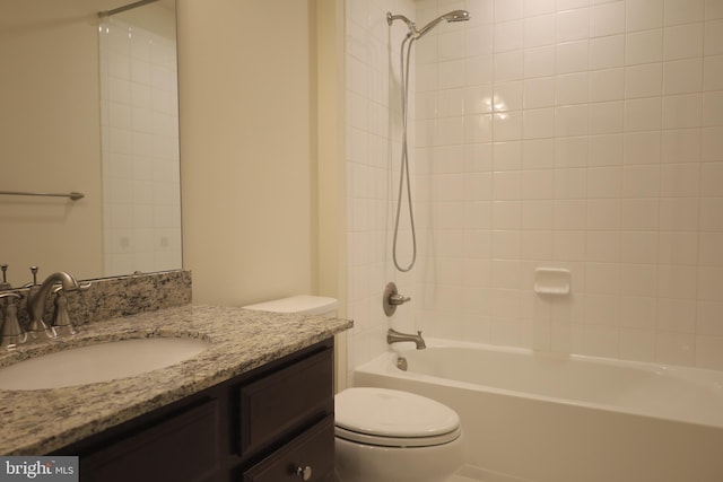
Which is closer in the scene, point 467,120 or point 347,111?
point 347,111

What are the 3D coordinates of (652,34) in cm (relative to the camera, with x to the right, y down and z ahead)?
(138, -98, 221)

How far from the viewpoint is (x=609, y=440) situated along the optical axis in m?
1.78

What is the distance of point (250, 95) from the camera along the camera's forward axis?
164 cm

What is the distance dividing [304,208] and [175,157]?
0.65 metres

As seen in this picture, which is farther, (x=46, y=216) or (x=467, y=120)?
(x=467, y=120)

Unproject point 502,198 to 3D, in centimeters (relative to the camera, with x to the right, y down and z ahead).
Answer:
(77, -24, 256)

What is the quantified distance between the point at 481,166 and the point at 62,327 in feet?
7.07

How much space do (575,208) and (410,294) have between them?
1.01 meters

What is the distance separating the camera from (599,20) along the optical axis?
2312 millimetres

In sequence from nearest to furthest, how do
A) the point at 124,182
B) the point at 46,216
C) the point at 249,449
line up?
the point at 249,449 → the point at 46,216 → the point at 124,182

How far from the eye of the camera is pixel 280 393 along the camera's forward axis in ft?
3.14

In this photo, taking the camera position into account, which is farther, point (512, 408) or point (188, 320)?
point (512, 408)

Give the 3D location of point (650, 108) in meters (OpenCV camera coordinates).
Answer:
(1.38, -0.63, 2.23)

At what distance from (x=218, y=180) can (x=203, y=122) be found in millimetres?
184

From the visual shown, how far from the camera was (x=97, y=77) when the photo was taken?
1.15m

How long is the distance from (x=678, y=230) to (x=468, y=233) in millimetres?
997

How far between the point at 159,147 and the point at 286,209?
0.59 m

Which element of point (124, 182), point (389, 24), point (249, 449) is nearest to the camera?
point (249, 449)

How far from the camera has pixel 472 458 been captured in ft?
6.69

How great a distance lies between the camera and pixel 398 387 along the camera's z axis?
211 centimetres

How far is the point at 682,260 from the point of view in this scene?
7.18ft

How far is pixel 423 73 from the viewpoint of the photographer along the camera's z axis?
2.75 m
